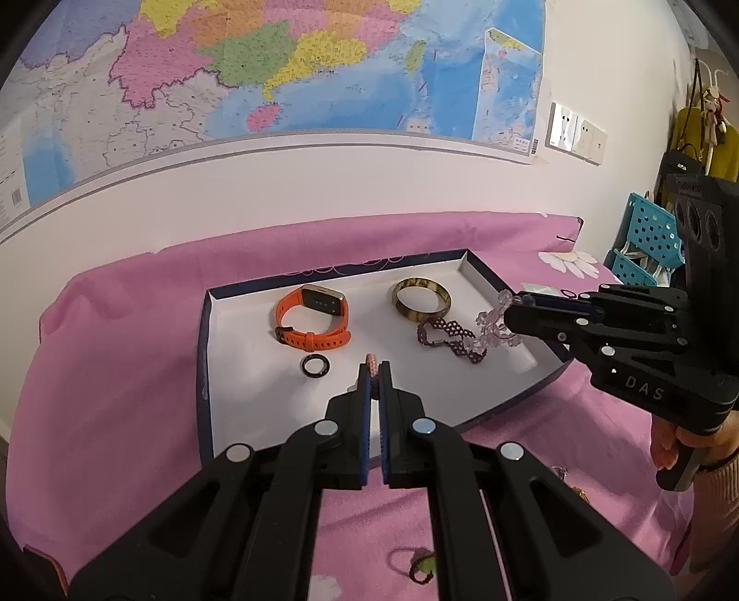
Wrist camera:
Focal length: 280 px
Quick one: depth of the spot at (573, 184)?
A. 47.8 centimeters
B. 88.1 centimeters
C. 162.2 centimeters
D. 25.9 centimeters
A
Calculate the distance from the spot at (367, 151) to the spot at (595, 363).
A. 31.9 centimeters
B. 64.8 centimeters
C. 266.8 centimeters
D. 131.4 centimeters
A
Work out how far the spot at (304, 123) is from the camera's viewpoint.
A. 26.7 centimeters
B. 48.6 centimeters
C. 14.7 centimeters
A
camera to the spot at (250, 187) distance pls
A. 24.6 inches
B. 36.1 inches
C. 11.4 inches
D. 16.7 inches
C
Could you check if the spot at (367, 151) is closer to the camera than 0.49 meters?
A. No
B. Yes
B
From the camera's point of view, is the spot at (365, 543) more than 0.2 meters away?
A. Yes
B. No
B
